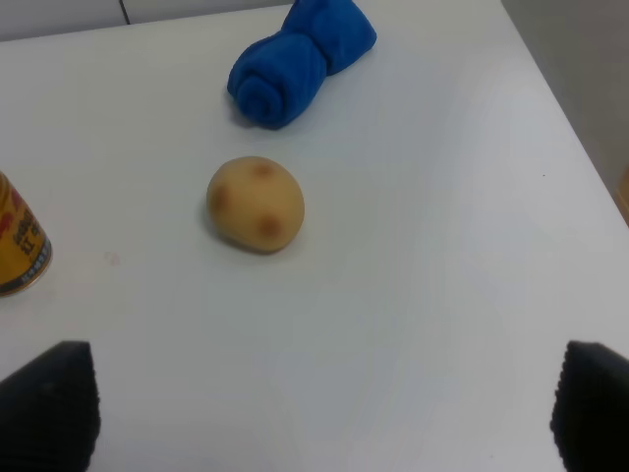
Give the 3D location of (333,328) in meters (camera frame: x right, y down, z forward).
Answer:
(0.015, 0.061, 0.406)

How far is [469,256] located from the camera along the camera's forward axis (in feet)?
1.438

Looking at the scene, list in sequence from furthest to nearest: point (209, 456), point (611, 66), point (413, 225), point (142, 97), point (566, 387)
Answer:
point (611, 66) > point (142, 97) > point (413, 225) > point (209, 456) > point (566, 387)

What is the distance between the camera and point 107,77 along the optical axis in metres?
0.573

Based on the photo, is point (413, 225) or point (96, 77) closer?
point (413, 225)

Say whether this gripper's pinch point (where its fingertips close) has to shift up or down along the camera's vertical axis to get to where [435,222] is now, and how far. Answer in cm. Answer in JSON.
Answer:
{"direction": "up", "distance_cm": 4.4}

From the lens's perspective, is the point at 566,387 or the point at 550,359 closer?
the point at 566,387

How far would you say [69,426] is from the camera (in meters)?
0.105

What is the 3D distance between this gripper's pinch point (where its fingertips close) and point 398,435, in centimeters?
26.2

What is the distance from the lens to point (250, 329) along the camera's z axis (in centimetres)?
40.8

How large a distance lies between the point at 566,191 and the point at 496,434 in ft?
0.693

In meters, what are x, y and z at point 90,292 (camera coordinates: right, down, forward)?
(-0.159, 0.038, 0.430)

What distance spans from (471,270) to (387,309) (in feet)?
0.229

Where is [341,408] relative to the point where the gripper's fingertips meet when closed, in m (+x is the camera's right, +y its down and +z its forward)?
(0.014, 0.075, 0.253)

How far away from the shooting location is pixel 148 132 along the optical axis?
0.526 m

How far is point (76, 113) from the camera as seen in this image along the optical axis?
0.544m

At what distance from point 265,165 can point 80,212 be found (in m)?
0.161

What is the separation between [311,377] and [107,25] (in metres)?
0.443

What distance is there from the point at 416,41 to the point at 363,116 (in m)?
0.120

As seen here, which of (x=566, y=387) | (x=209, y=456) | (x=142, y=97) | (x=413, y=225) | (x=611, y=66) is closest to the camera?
(x=566, y=387)

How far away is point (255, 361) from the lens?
39.4 cm

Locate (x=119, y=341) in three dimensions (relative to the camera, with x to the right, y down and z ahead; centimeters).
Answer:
(-13.1, 6.9, 40.6)

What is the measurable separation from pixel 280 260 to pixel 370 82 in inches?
8.52

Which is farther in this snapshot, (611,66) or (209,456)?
(611,66)

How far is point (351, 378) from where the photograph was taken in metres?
0.384

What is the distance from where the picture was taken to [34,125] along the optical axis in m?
0.537

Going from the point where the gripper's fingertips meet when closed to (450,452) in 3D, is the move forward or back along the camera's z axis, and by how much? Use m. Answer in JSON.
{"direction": "forward", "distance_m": 0.234}
